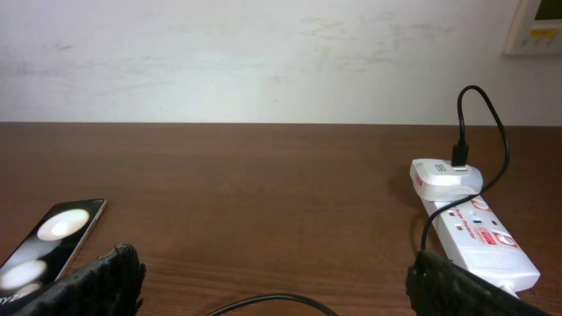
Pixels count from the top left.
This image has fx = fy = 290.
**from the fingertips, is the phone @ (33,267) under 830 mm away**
Yes

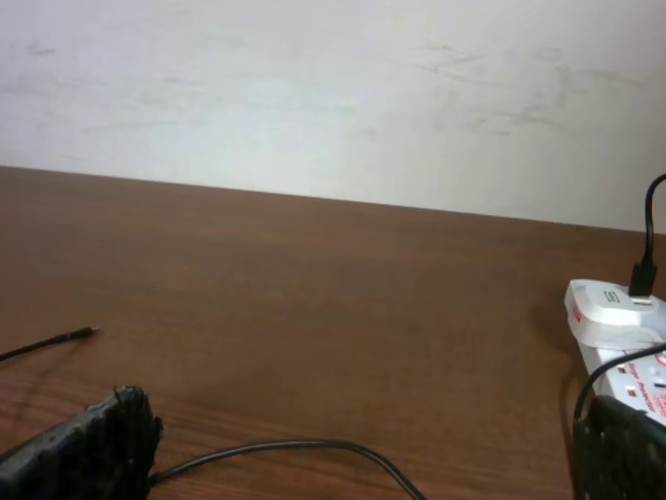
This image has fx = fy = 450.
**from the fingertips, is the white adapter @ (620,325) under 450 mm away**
Yes

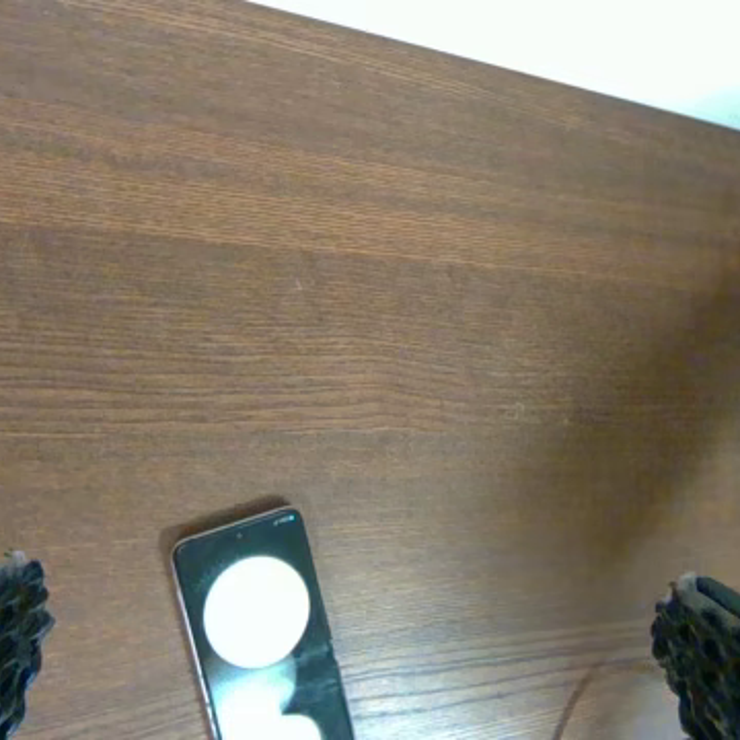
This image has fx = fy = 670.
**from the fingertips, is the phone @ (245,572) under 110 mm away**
No

